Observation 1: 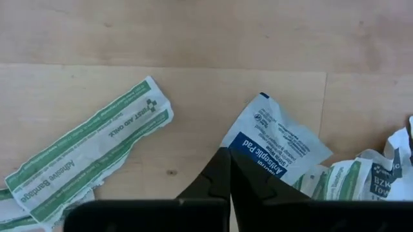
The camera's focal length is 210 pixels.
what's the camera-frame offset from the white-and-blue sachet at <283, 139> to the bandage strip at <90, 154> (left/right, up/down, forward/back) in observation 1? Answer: 10.0 cm left; 0.6 cm down; 1.4 cm back
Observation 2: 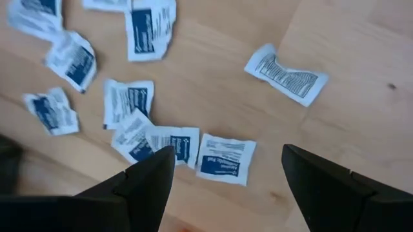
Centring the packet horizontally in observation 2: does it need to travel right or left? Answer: left
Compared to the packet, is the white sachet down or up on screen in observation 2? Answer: down
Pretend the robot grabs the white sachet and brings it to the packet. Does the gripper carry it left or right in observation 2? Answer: right
